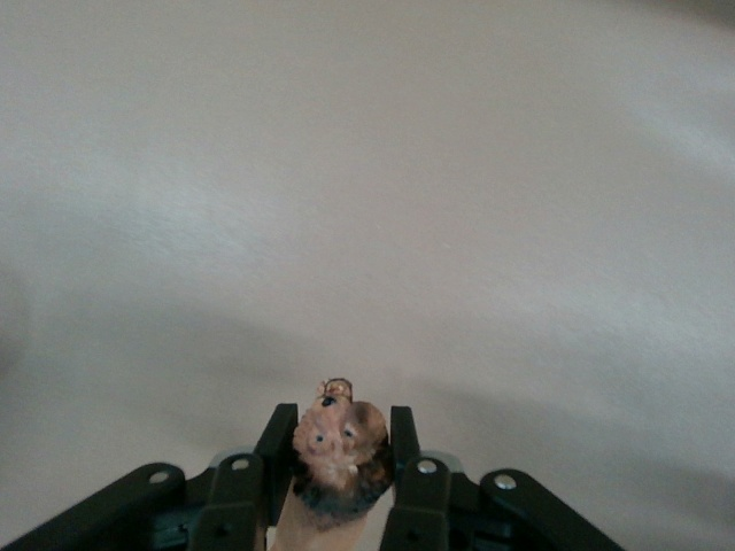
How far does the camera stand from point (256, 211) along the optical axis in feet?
0.99

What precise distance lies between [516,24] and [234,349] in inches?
11.37

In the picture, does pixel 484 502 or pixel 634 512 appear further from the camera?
pixel 634 512

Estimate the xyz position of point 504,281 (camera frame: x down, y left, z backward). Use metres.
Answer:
(0.001, -0.089, -0.295)

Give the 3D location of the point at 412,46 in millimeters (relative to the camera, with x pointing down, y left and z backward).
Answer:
(-157, -28, -297)

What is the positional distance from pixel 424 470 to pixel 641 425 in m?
0.25

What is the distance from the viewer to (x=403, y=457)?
125mm

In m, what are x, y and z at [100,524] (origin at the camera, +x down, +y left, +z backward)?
(0.051, 0.057, -0.092)

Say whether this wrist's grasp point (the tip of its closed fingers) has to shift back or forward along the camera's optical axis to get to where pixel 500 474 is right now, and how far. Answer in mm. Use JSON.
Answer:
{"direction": "back", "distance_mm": 53}

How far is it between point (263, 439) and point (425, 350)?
0.18 m

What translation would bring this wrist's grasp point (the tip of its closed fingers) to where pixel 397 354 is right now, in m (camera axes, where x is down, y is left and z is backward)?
(-0.013, -0.028, -0.133)

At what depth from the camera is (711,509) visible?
290 millimetres

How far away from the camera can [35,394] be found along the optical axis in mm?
305

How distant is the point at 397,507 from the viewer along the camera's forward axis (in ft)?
0.31

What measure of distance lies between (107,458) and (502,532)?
0.30m

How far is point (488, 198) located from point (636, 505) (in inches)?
8.90

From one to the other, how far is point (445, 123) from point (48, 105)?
273 mm

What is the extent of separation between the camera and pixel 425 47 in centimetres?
29.7

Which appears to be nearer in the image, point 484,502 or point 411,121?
point 484,502

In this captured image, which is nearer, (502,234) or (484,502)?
(484,502)

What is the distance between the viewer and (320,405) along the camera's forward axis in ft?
0.42

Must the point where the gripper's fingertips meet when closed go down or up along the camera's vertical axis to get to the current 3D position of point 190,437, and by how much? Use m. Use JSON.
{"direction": "down", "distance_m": 0.045}

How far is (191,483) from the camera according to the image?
116mm

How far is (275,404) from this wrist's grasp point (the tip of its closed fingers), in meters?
0.15

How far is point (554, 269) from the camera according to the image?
29.4 centimetres
